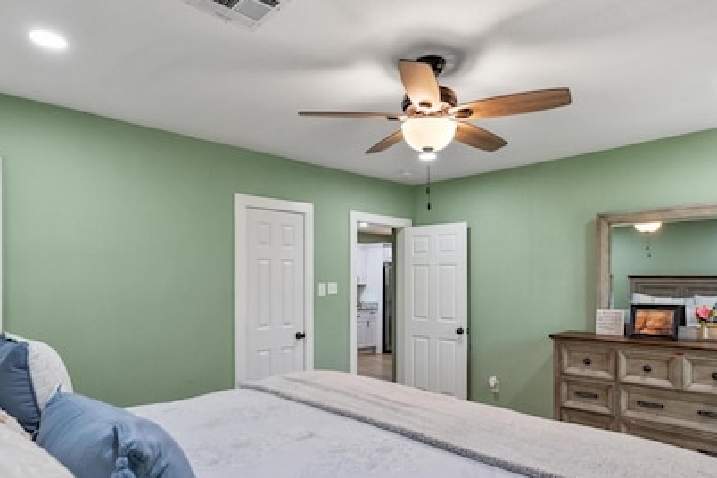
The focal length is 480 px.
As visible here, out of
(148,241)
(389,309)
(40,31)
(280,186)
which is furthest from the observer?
(389,309)

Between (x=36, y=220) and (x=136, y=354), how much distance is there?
3.38 ft

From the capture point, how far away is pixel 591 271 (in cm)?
395

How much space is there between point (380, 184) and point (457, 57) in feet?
8.63

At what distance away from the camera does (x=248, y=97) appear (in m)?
2.88

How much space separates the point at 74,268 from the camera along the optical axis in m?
2.98

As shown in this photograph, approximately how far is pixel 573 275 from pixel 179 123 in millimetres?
3302

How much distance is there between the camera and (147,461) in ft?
2.37

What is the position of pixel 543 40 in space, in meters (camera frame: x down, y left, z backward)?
(-0.87, -0.82, -2.23)

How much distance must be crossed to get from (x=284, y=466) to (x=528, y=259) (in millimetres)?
3444

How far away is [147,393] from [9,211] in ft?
4.60

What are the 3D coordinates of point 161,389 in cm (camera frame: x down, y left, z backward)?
(107, 139, -328)

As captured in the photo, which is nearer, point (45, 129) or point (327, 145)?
point (45, 129)

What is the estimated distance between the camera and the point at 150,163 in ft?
11.1

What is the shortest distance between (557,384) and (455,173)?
2183 millimetres

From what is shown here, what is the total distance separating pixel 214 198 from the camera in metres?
3.71

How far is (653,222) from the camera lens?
12.0 feet

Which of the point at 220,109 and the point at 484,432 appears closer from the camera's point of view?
the point at 484,432

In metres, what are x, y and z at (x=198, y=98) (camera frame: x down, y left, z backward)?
(-0.81, 0.94, -2.91)

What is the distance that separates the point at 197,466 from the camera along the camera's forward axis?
1455mm

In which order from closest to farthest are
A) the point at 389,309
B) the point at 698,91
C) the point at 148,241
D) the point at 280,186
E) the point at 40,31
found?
the point at 40,31 → the point at 698,91 → the point at 148,241 → the point at 280,186 → the point at 389,309

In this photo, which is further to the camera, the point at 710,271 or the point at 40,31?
the point at 710,271

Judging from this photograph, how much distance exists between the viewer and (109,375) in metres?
3.05
